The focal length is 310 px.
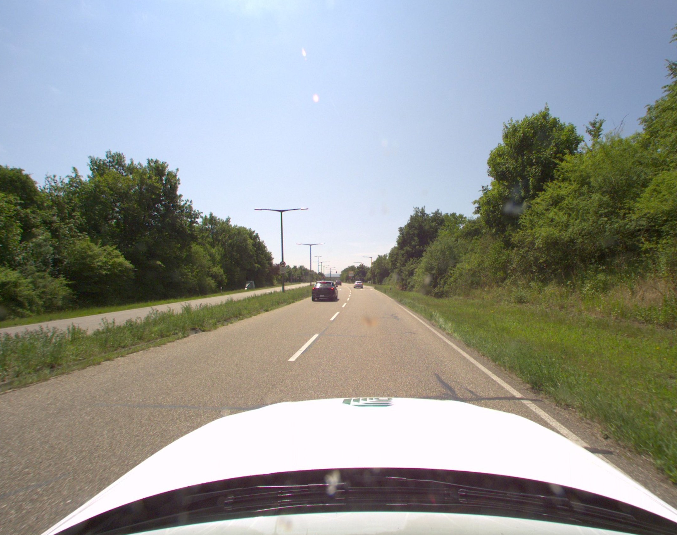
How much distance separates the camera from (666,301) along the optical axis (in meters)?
7.93

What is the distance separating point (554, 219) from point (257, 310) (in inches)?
585

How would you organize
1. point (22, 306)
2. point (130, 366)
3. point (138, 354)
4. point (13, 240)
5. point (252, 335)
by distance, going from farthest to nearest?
1. point (13, 240)
2. point (22, 306)
3. point (252, 335)
4. point (138, 354)
5. point (130, 366)

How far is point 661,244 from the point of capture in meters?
9.78

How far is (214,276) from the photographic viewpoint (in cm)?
4828

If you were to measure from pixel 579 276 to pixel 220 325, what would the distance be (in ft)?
50.0

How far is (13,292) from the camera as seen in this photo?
16.6 metres

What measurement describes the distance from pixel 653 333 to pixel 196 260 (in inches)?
1821

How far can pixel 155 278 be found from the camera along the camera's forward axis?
32.1 meters

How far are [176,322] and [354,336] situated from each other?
17.1 ft

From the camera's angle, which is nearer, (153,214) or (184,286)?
(153,214)

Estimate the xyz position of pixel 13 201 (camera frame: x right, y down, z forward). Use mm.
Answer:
(-21290, -4221, 22331)

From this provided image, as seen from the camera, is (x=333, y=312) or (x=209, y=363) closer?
(x=209, y=363)

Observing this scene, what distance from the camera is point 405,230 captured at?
1928 inches

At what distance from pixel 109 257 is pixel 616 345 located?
3065 cm

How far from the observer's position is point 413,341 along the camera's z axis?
7.61 metres

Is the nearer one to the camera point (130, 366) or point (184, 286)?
point (130, 366)

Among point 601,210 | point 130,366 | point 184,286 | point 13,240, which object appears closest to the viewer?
point 130,366

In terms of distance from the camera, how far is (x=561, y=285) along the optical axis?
1355 cm

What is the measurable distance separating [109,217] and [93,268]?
14329 mm

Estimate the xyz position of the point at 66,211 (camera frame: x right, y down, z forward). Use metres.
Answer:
(-19.19, -3.83, 23.72)

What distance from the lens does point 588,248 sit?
41.3 feet

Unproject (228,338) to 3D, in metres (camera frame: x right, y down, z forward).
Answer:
(-3.03, 1.96, 8.76)
